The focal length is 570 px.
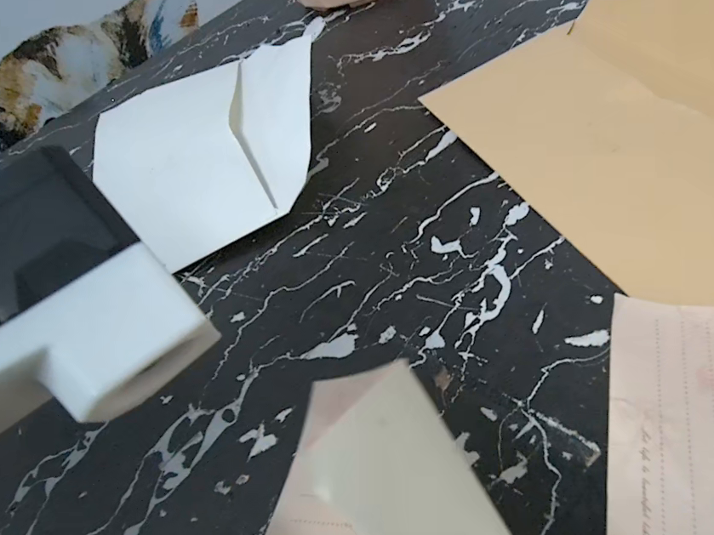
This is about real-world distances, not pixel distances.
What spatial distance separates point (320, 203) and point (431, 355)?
0.404 ft

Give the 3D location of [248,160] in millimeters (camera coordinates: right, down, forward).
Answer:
(-57, -55, 363)

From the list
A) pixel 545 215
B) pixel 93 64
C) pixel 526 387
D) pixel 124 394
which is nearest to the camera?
pixel 124 394

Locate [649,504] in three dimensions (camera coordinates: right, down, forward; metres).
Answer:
(0.079, 0.061, 0.138)

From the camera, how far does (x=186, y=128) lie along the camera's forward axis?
417 mm

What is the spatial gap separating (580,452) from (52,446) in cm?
20.7

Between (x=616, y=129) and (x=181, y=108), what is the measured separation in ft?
0.991

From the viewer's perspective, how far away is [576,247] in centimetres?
21.6

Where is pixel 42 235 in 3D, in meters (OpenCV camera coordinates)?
(-0.054, -0.004, 0.120)

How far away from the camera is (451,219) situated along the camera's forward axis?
25.8 cm

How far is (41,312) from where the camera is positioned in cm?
11.5

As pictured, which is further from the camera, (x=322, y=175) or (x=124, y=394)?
(x=322, y=175)

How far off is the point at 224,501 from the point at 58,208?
114 mm

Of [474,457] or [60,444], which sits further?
[60,444]

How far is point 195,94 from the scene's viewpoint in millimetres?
453

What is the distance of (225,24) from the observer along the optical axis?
0.561m

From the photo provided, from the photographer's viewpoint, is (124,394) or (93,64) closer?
(124,394)

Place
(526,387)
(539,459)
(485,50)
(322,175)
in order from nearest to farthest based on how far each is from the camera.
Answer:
(539,459) → (526,387) → (322,175) → (485,50)

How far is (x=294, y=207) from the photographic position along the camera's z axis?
0.314 meters

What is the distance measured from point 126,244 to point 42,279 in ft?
0.047

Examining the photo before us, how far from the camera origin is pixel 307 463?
0.632 ft

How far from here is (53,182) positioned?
0.125m

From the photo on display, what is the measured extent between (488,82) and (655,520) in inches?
9.84
